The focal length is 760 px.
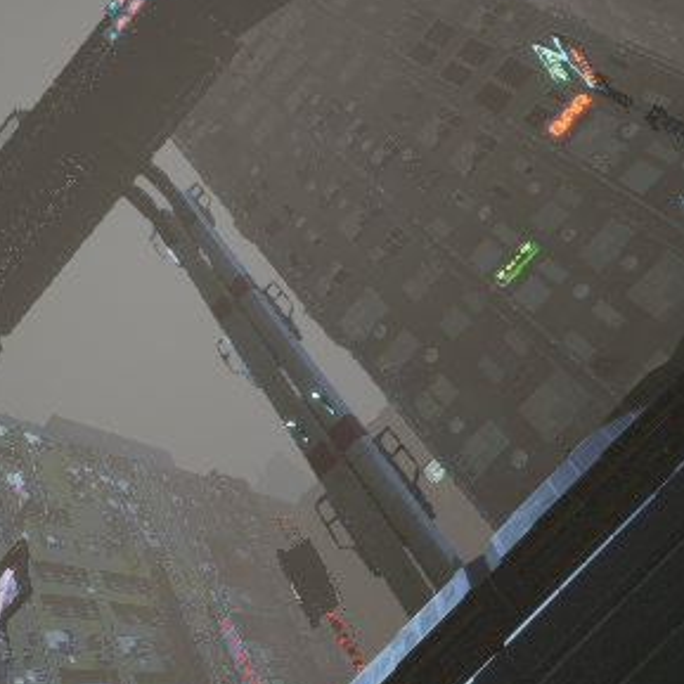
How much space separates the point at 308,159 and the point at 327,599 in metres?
23.7

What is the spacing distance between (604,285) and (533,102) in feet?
29.9

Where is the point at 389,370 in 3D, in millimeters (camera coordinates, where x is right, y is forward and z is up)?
(2044, 32185, -1128)

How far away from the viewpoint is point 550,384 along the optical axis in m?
29.1

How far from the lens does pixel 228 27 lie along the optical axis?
116 feet

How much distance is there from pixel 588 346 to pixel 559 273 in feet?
11.0

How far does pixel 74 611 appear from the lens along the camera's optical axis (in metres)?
56.6

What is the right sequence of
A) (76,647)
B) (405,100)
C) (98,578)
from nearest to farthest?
(405,100) < (76,647) < (98,578)

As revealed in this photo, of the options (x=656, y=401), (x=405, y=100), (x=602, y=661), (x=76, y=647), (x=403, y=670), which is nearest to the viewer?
(x=602, y=661)

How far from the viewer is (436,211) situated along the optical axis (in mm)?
33522

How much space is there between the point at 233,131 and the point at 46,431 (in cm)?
3786

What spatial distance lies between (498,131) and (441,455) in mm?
15851

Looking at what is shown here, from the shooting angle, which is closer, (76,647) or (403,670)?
(403,670)

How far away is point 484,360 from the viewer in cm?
3129

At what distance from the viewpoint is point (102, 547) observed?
63042 millimetres

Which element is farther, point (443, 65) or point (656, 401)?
point (443, 65)

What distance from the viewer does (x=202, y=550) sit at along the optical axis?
73218 millimetres

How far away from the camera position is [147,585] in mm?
63544

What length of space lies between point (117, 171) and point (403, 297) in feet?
49.9

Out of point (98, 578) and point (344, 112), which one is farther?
point (98, 578)

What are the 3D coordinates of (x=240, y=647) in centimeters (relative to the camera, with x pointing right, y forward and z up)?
(-775, 5995, -2334)

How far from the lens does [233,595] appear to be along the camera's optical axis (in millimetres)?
70925

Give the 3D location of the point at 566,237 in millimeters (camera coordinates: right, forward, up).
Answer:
(9276, 30696, 4344)
